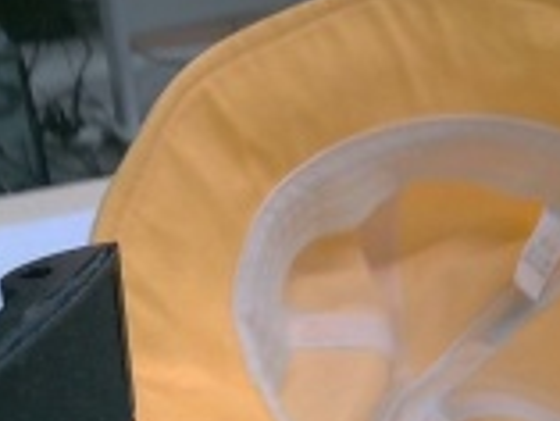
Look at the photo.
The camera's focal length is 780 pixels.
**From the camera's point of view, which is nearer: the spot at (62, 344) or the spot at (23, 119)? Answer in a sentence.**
It looks like the spot at (62, 344) is nearer.

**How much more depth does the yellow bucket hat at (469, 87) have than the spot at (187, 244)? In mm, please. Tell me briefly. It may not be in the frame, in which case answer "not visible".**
59 mm.

